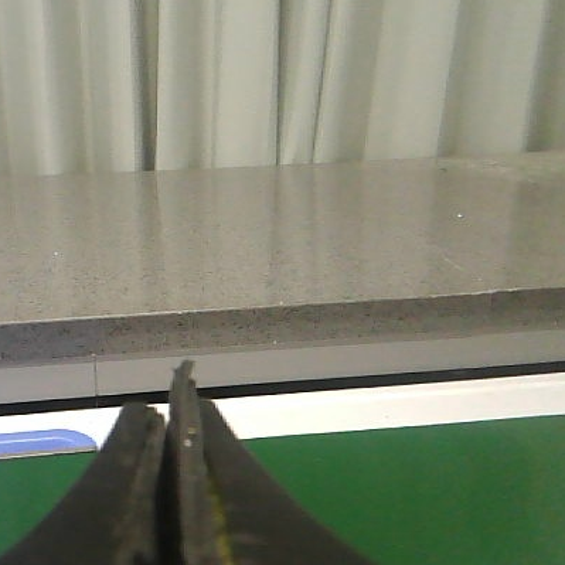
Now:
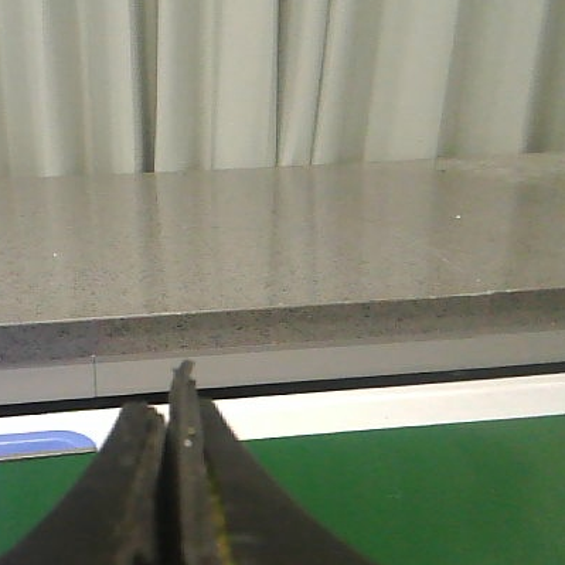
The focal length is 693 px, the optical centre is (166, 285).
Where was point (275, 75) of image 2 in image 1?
[276, 74]
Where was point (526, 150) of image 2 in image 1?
[527, 149]
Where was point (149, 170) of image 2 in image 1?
[149, 168]
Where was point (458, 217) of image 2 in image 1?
[459, 216]
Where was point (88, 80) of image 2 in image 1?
[89, 78]
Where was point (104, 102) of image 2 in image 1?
[104, 101]
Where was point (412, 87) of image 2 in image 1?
[413, 85]
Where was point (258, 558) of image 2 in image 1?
on the gripper
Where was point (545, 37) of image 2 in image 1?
[547, 36]
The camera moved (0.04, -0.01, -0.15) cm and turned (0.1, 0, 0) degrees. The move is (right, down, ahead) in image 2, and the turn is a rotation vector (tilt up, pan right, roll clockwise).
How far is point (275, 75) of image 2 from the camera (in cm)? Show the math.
In image 1: (276, 74)
Lens distortion: small
With the camera's turn undone = (276, 74) rotated by (-0.1, 0, 0) degrees = (276, 75)
Parallax in x = 276 − 275 = 1 px, too small to triangulate
Estimated depth ≈ 109.5 cm
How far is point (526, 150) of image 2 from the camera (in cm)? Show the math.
In image 1: (527, 149)
Lens distortion: small
With the camera's turn undone = (527, 149) rotated by (-0.1, 0, 0) degrees = (527, 150)
Parallax in x = 527 − 526 = 1 px, too small to triangulate
Estimated depth ≈ 123.5 cm
